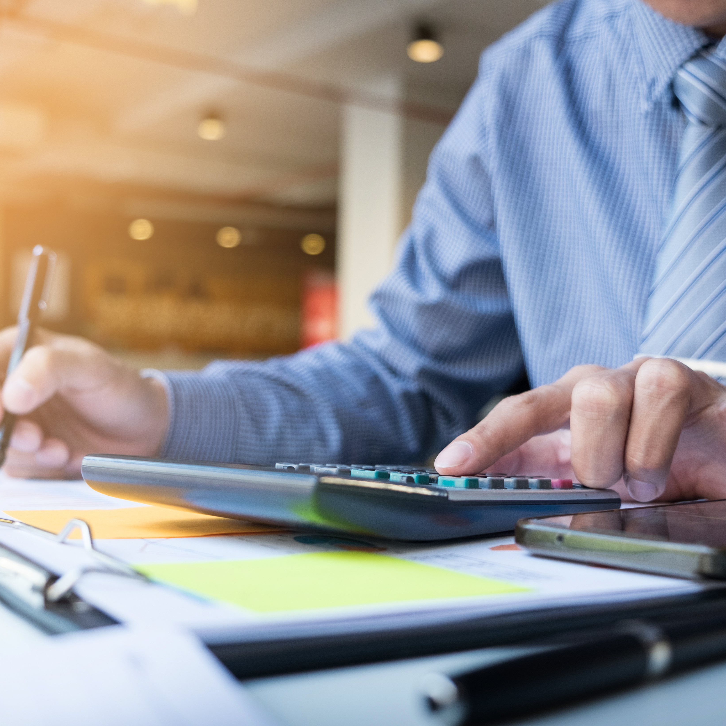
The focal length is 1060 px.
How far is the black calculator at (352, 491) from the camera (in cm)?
41.4
